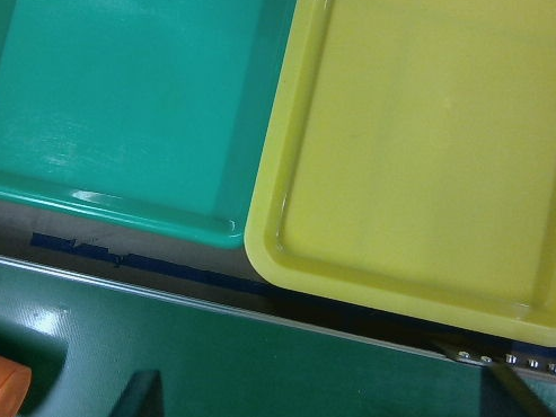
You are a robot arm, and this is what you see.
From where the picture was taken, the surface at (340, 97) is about 40.4 centimeters away.
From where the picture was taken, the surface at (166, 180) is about 40.2 centimeters away.
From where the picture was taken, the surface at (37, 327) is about 33.2 centimeters away.
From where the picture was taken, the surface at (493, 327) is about 37.1 centimeters away.
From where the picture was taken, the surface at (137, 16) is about 40.5 centimeters away.
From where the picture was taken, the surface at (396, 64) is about 40.5 centimeters away.
